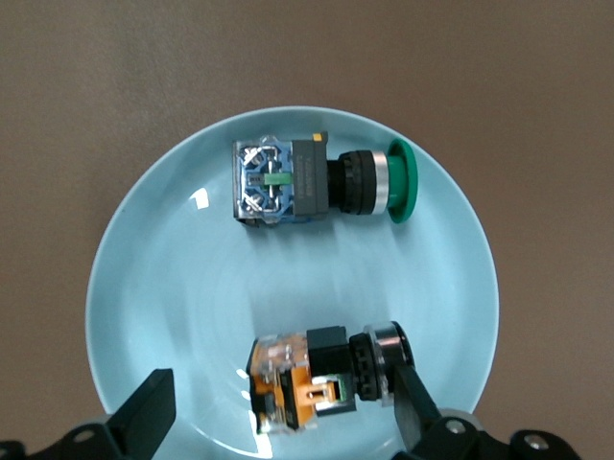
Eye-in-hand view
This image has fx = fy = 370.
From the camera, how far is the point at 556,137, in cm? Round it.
Approx. 21 centimetres.

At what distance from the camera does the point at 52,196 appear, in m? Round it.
Approx. 0.17 metres.

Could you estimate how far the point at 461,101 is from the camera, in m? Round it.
Approx. 0.20 metres.

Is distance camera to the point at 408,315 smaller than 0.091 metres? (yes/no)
No.

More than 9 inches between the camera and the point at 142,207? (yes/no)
No.

